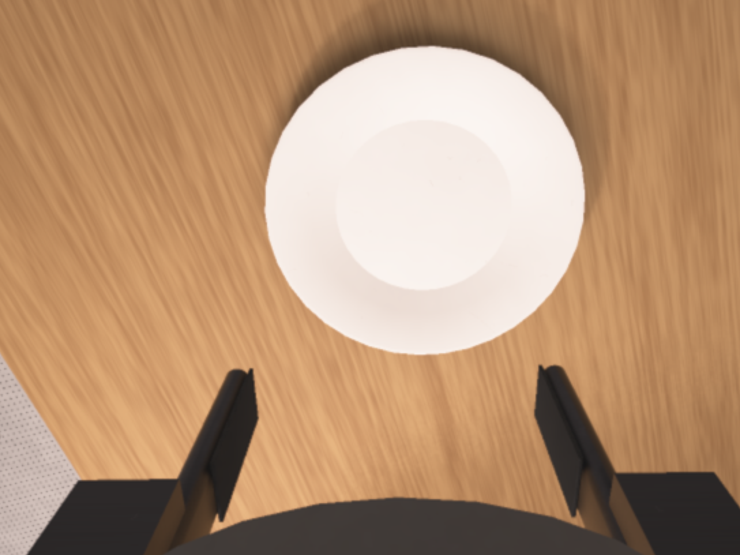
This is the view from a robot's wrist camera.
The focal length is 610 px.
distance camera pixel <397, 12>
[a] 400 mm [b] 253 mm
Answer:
a
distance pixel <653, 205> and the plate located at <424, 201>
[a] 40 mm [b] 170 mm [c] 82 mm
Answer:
b
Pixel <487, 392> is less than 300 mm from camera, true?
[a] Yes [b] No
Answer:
b
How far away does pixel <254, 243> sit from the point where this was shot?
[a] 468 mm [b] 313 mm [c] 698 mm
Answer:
a
